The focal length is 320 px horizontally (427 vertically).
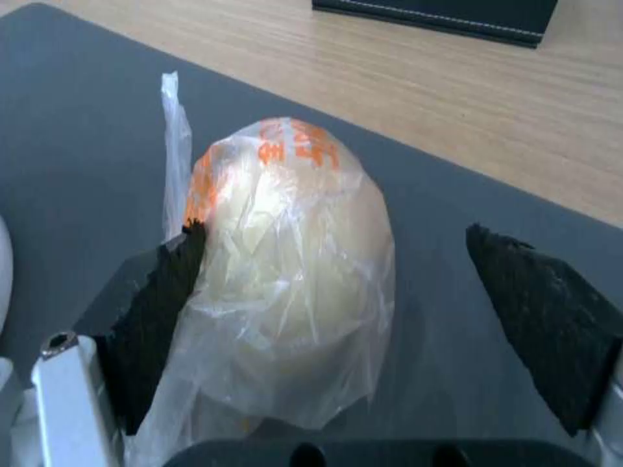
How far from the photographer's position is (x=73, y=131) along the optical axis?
20.5cm

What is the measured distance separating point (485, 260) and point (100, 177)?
7.97 inches

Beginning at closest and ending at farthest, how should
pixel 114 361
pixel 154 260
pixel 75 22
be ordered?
pixel 114 361
pixel 154 260
pixel 75 22

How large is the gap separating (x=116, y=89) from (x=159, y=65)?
1.41 inches

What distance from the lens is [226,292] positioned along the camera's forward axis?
0.352ft

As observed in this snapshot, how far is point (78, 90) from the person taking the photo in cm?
22.8

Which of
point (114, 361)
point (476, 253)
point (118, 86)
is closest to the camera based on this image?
point (114, 361)

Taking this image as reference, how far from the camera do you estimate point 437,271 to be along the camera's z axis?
149 mm

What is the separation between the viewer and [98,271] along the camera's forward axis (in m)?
0.152

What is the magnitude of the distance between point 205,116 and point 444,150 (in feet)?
0.513

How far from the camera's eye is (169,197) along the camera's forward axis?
0.562ft

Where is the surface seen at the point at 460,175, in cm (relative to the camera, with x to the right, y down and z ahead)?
(8.4, -2.5, 17.8)

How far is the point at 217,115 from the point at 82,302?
0.381 feet

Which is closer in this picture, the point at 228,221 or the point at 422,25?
the point at 228,221

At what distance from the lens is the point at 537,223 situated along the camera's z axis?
0.524 ft

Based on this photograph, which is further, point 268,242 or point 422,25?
point 422,25

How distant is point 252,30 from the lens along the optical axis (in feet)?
0.919

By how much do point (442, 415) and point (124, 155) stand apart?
0.201m

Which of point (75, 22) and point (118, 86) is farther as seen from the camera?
point (75, 22)

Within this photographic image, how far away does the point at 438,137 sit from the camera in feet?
0.661

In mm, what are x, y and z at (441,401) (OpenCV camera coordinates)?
(51, 49, 123)

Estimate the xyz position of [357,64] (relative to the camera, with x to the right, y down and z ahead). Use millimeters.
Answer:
(36, -101, 248)

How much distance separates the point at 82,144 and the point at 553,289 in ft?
0.807
